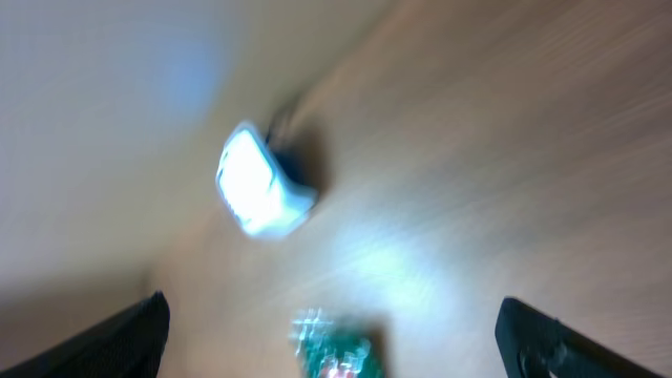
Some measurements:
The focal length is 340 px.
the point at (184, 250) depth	81 centimetres
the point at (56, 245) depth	78 centimetres
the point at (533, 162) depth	28 centimetres
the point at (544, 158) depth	27 centimetres
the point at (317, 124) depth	47 centimetres
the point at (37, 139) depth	44 centimetres
